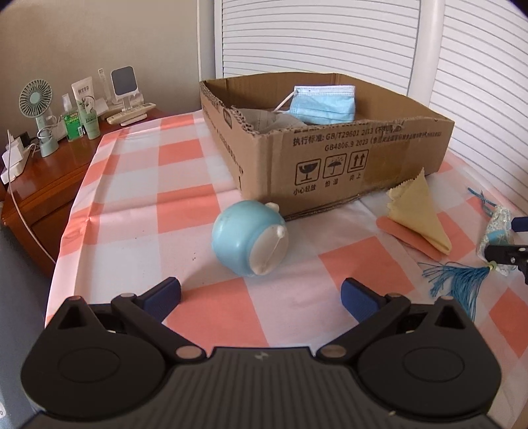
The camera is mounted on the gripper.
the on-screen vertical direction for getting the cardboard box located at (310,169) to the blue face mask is up
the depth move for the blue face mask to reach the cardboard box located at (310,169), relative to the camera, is closer
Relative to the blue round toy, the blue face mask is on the right in the image.
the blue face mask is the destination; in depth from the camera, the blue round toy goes farther
